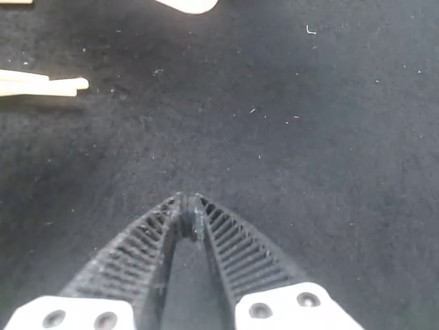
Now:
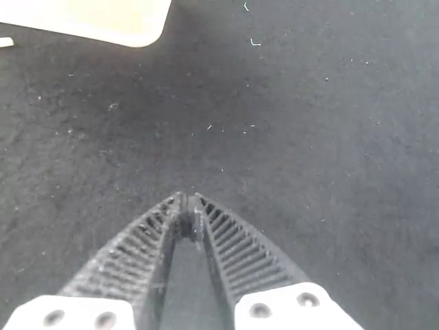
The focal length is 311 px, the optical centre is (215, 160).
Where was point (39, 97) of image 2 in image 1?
[84, 49]
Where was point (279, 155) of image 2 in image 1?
[318, 151]
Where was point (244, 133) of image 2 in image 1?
[286, 122]
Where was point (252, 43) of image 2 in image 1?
[307, 30]
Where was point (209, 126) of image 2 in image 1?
[252, 110]
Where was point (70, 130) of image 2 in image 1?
[112, 90]
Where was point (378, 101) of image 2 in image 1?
[424, 114]
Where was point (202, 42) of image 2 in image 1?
[257, 19]
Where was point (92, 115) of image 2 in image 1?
[136, 78]
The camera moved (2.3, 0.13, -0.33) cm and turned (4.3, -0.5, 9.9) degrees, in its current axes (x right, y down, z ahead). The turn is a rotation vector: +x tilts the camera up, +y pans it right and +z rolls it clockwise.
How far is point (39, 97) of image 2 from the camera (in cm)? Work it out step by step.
Match in image 1: (84, 49)
Lens distortion: small
With the camera's turn undone = (84, 49) rotated by (-4.3, 0.5, -9.9) degrees = (75, 98)
Parallax in x = 75 - 39 = 36 px
Pixels from centre = 75 - 215 = -140 px
Depth = (focal length × move right - pixels from centre × move ahead) / parallax = (311 × 2.3 - (-140) × (-0.33)) / 36 = (715.3 - 46.2) / 36 = 669.1 / 36 = 18.6 cm
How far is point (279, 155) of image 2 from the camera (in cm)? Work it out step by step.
Match in image 1: (318, 151)
Lens distortion: small
With the camera's turn undone = (318, 151) rotated by (-4.3, 0.5, -9.9) degrees = (320, 156)
Parallax in x = 320 - 279 = 41 px
Pixels from centre = 320 - 215 = 105 px
Depth = (focal length × move right - pixels from centre × move ahead) / parallax = (311 × 2.3 - 105 × (-0.33)) / 41 = (715.3 - (-34.65)) / 41 = 749.95 / 41 = 18.3 cm
